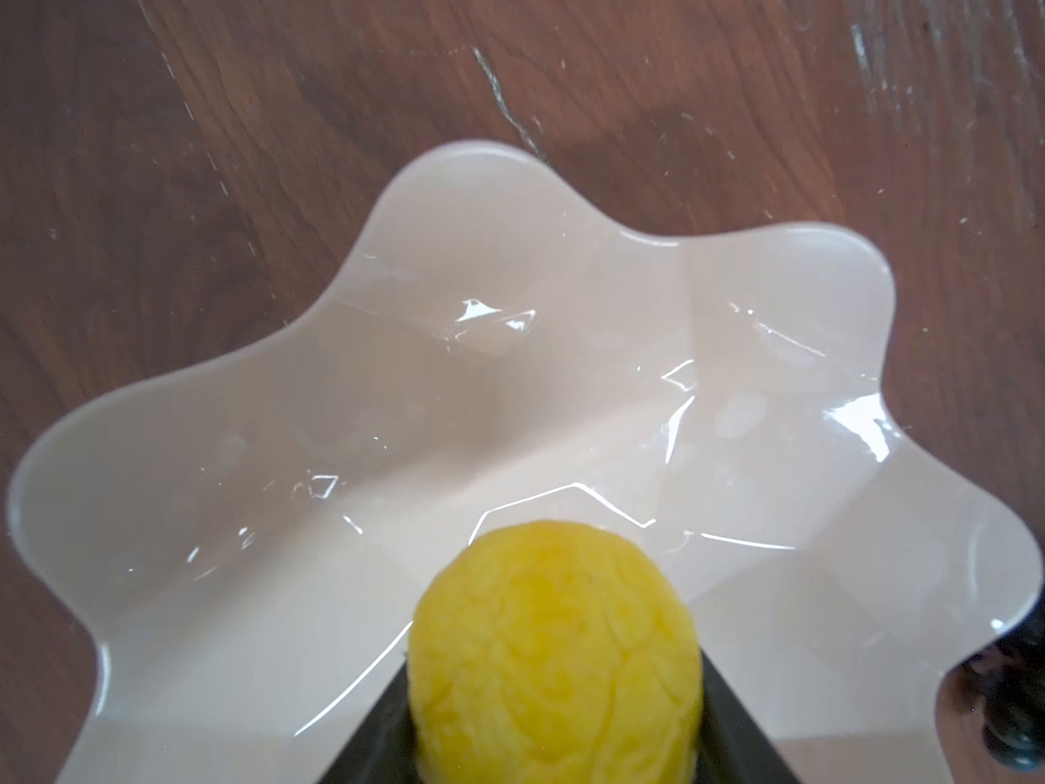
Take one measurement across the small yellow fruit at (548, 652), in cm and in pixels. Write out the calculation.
Real size: about 4.8 cm
Edge pixels: (408, 652), (699, 652)
Size in pixels = 699 - 408 = 291 px
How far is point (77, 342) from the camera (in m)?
0.137
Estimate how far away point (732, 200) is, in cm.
17.3
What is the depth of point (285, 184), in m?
0.145
